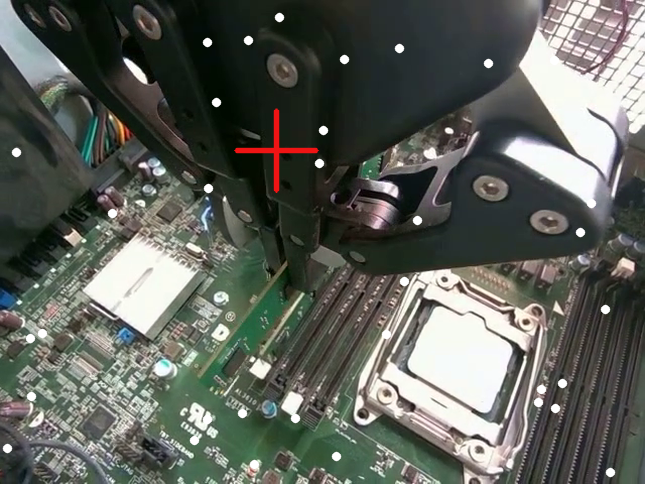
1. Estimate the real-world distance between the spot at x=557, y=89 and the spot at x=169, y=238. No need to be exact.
21 cm.
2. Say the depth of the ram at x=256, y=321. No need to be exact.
16 cm.
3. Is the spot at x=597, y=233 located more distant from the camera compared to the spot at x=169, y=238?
No.
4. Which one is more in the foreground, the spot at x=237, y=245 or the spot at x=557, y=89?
The spot at x=557, y=89.
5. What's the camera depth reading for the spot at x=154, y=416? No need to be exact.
19 cm.
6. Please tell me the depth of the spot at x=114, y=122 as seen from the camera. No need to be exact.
23 cm.
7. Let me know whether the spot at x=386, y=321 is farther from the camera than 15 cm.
Yes.
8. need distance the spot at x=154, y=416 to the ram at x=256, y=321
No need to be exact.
8 cm.
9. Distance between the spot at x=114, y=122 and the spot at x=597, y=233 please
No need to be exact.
24 cm.
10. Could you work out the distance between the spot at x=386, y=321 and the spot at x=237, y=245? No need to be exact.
9 cm.
